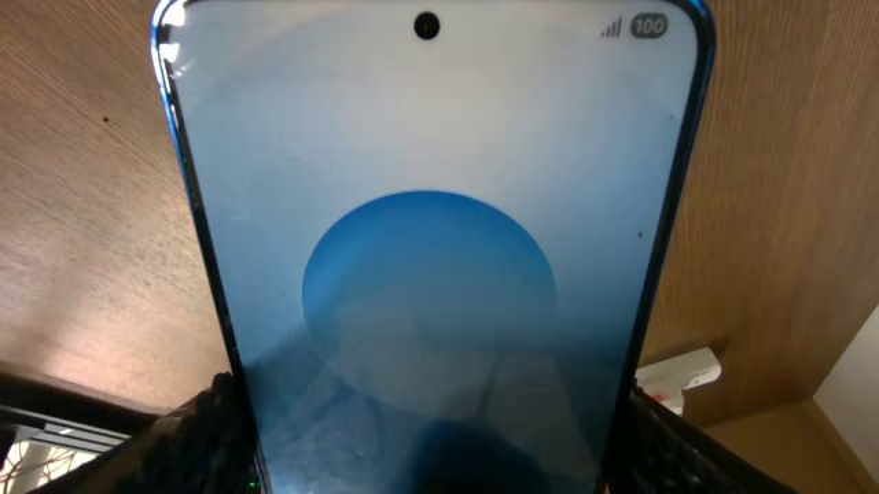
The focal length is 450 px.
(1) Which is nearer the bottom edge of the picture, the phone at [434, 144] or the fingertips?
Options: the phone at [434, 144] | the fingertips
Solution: the fingertips
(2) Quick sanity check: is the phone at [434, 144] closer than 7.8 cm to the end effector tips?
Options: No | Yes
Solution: Yes
